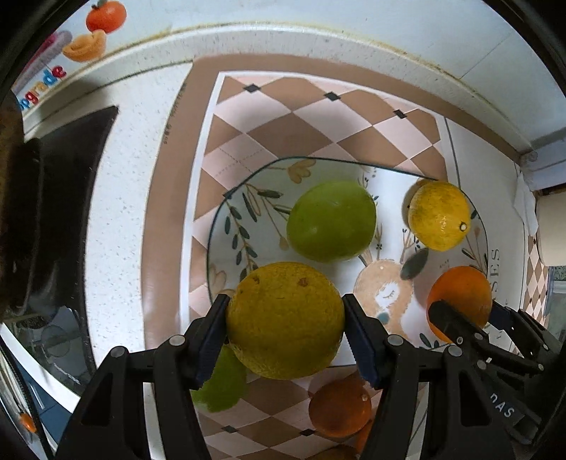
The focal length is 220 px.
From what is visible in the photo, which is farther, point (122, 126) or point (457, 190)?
point (122, 126)

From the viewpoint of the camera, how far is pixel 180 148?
0.173 meters

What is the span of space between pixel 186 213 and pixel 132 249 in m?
0.065

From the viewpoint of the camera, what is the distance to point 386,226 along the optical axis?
174 mm

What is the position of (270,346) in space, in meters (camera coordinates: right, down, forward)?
(-0.006, 0.044, 0.081)

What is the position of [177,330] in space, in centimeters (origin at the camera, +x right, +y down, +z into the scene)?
(-9.5, 8.0, 16.4)

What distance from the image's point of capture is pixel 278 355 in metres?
0.081

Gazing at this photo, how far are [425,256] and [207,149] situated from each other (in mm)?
226

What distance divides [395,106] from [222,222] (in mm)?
227

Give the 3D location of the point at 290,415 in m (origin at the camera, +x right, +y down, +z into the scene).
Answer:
(0.006, 0.176, 0.165)

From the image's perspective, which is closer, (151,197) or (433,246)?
(433,246)

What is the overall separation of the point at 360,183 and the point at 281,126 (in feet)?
0.292

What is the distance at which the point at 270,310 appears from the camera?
0.273 ft

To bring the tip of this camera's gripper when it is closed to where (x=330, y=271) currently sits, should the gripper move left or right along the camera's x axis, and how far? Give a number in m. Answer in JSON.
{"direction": "right", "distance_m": 0.037}

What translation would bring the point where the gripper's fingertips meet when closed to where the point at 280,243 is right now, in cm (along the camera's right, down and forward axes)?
(-0.3, -3.2, 3.6)

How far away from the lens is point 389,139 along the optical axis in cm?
18.8

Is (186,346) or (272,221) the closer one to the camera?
(186,346)

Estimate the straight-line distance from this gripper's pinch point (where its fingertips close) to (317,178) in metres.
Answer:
0.091

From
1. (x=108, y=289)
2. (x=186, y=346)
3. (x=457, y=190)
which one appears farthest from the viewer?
(x=108, y=289)

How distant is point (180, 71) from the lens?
0.587 feet

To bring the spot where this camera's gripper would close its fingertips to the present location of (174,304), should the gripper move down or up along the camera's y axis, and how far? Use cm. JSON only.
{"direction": "down", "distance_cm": 2.1}

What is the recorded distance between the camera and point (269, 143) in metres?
0.179

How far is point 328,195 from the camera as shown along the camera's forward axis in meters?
0.122

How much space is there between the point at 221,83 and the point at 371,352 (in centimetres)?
25.7

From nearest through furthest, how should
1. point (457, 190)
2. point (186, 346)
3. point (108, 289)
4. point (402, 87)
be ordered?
point (186, 346) < point (457, 190) < point (108, 289) < point (402, 87)

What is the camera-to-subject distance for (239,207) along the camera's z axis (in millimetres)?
152

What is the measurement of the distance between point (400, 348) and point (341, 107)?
21.5cm
